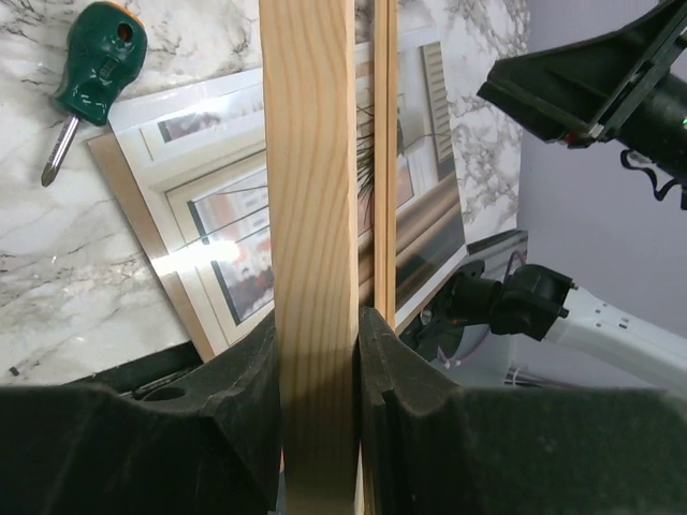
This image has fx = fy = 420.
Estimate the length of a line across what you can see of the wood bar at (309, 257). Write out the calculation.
Actual span ~ 2.1 cm
Opposite edges: (273, 258), (357, 256)
Apparent span = sqrt((357 - 273)**2 + (258 - 256)**2) = 84 px
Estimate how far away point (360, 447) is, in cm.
11.1
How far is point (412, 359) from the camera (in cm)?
9.2
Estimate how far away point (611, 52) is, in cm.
27.8
